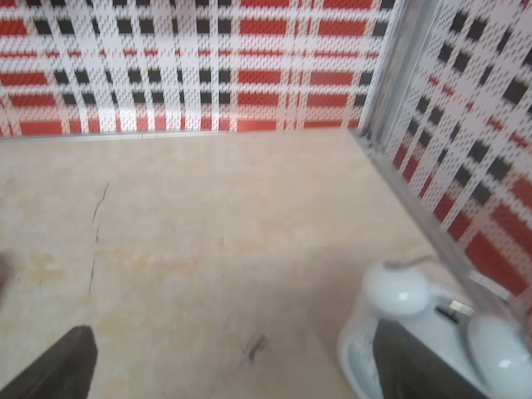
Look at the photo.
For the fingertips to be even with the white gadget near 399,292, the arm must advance 63 millimeters.
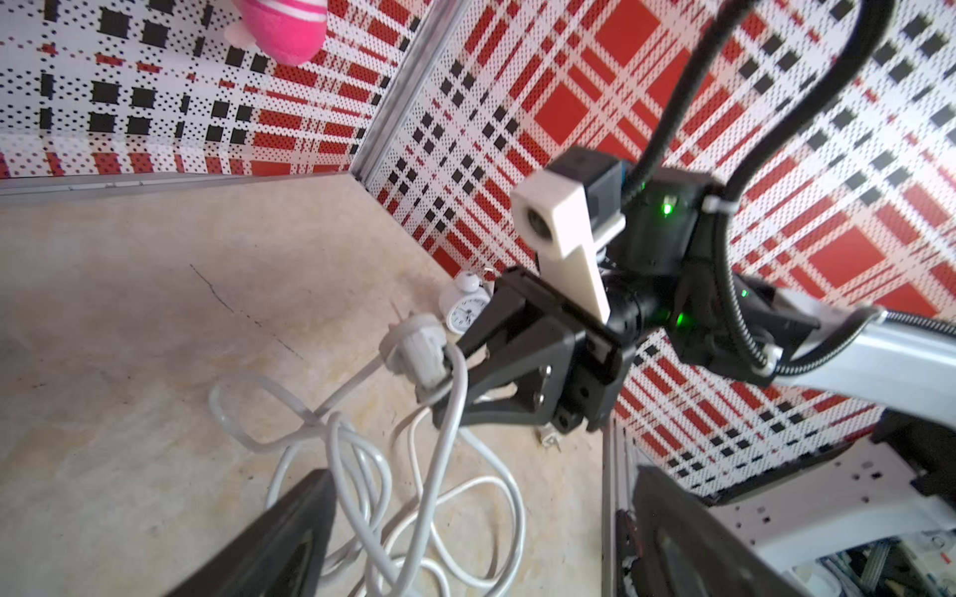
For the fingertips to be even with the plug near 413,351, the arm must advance 65 millimeters.
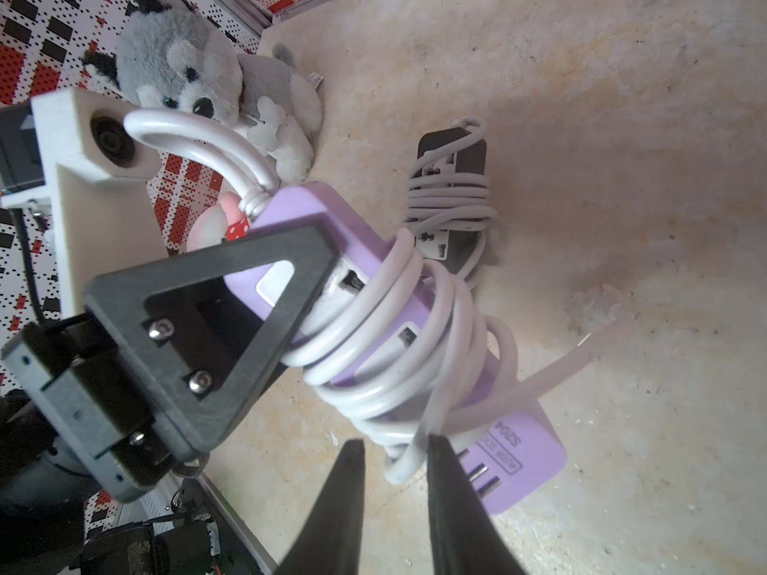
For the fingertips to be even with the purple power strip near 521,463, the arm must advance 28 millimeters.
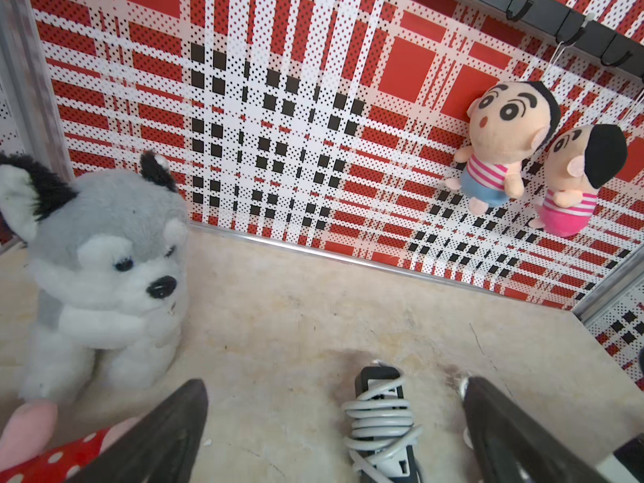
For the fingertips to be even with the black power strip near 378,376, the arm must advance 156 millimeters.
